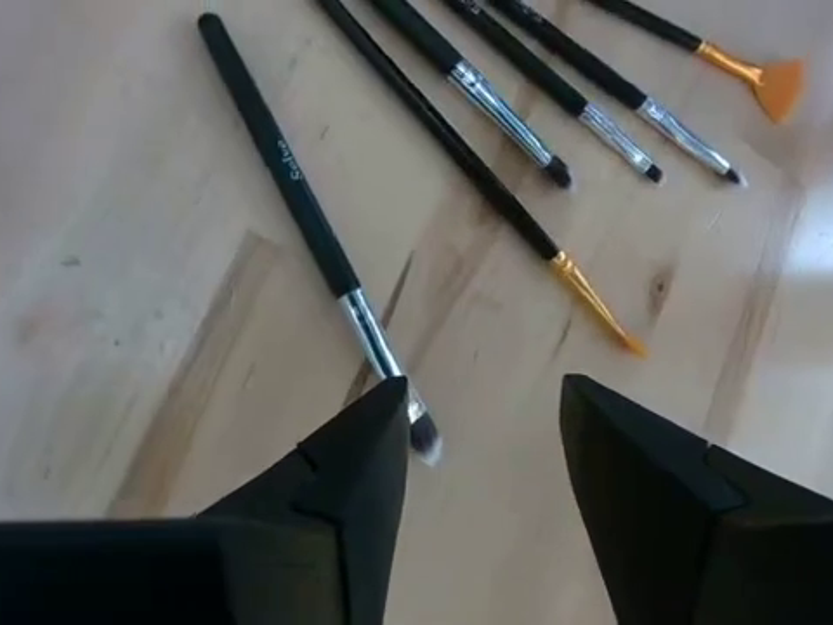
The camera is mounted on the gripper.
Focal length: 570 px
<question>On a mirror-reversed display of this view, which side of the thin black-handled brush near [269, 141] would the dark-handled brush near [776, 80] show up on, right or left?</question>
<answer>Left.</answer>
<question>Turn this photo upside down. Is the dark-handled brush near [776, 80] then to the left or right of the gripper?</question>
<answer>Left.</answer>
